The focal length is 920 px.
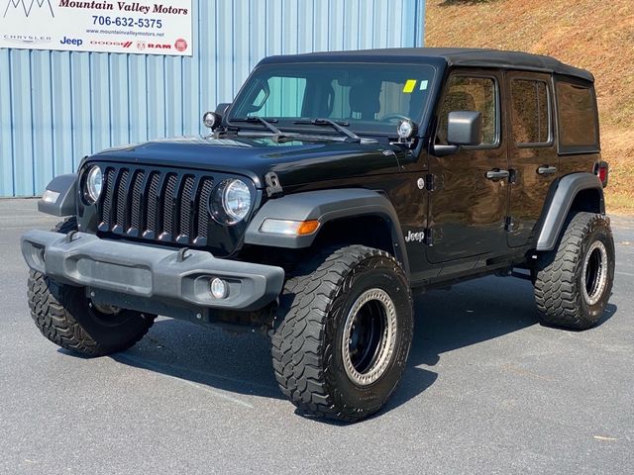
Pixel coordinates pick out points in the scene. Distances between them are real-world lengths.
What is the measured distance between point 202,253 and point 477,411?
177cm

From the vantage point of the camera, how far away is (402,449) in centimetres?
446

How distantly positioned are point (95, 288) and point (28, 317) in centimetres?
226

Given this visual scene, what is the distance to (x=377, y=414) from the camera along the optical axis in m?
5.01

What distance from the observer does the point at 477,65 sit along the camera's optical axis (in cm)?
610

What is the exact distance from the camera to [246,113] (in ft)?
21.0

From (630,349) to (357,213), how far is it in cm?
282

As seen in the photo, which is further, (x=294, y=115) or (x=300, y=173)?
(x=294, y=115)

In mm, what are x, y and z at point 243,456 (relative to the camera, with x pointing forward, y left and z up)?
(4305, 344, -1023)

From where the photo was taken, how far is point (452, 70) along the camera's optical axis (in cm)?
589

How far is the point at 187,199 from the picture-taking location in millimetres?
4797

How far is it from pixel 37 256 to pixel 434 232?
92.8 inches

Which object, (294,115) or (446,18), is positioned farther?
(446,18)

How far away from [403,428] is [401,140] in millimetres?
1735

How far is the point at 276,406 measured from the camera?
505 centimetres

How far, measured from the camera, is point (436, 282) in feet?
19.6

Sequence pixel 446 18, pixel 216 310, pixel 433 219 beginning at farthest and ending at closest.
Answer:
pixel 446 18 > pixel 433 219 > pixel 216 310

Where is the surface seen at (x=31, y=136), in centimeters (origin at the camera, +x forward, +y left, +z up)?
(1458, 451, 160)

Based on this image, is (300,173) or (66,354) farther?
(66,354)

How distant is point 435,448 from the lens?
4.48 meters

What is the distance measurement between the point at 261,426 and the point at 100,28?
11.4 metres

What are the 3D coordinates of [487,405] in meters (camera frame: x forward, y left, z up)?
(5.19, -0.96, -0.94)

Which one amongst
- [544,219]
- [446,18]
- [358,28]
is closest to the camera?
[544,219]
